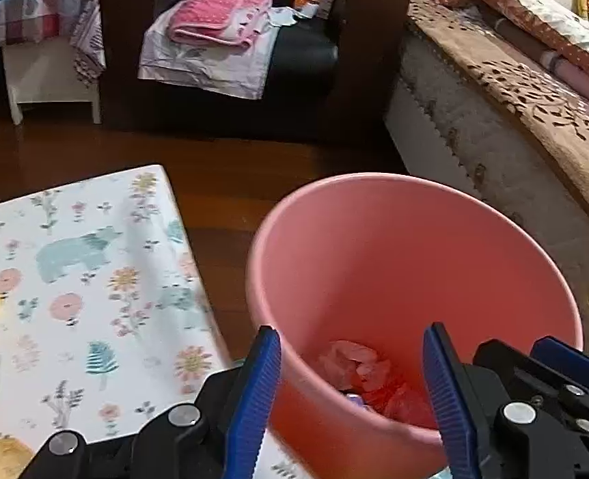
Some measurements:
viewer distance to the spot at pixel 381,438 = 176 millimeters
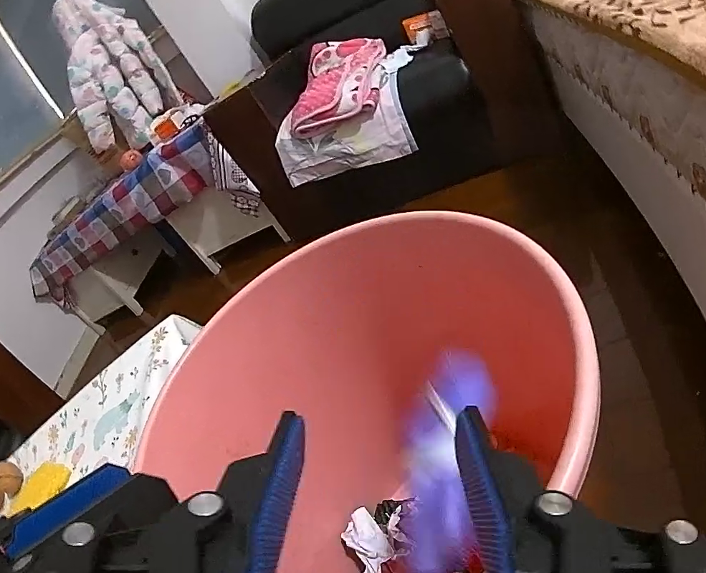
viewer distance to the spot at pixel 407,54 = 1134 millimeters
